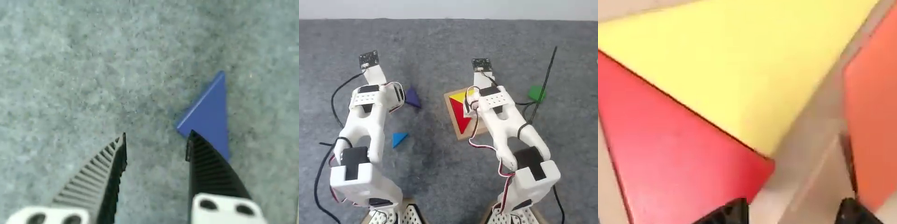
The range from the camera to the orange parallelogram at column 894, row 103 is 115 millimeters.
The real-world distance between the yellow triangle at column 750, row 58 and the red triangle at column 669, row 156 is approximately 39 millimeters.
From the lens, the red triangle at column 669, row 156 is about 127 millimeters away.
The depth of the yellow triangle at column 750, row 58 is 120 millimeters.
